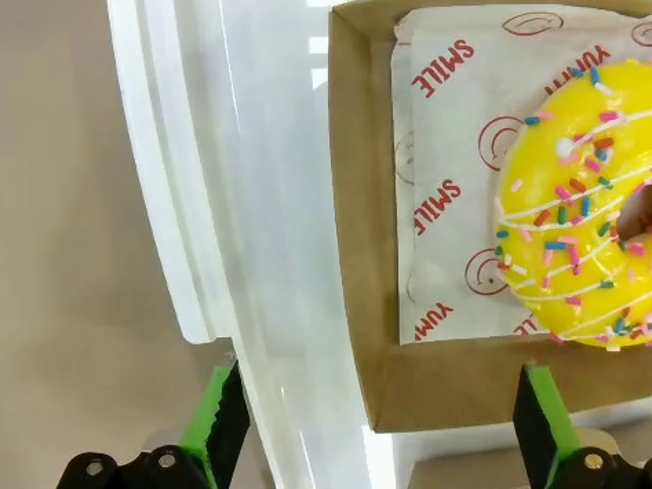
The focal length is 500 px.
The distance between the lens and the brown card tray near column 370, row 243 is 5.9 inches.
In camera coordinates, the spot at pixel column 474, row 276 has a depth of 6.5 inches.
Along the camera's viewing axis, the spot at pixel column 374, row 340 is 6.4 inches out.
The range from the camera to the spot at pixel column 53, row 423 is 9.0 inches.
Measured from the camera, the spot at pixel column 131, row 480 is 3.8 inches away.
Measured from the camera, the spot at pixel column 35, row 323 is 7.9 inches away.
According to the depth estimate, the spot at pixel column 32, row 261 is 7.3 inches from the camera.
